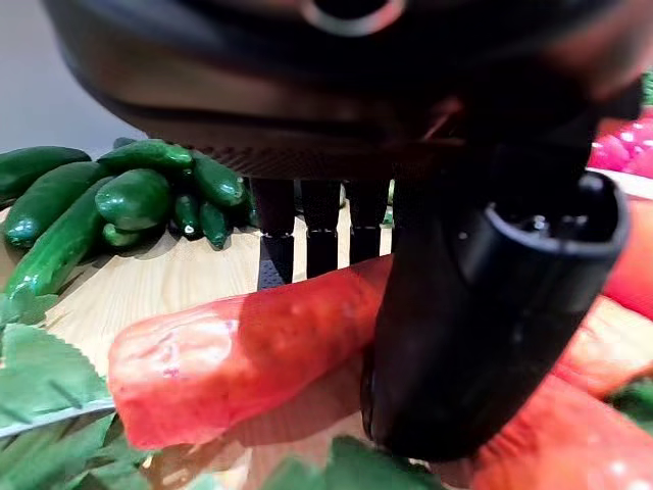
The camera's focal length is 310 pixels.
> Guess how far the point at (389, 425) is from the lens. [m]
About 0.076 m
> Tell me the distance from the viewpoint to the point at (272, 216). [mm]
About 130 mm
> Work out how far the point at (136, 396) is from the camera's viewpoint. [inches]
About 3.1 in
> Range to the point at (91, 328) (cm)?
About 19.5 cm
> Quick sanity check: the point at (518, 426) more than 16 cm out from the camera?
No
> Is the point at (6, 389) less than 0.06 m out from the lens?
No
